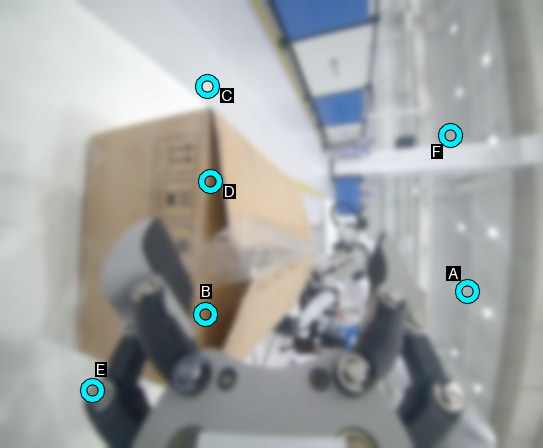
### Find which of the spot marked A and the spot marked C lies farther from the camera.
the spot marked A

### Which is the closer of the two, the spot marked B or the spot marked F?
the spot marked B

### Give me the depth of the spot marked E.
around 0.06 m

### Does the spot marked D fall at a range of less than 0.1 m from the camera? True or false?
false

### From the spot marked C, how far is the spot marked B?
around 1.54 m

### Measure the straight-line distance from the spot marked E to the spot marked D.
around 0.15 m

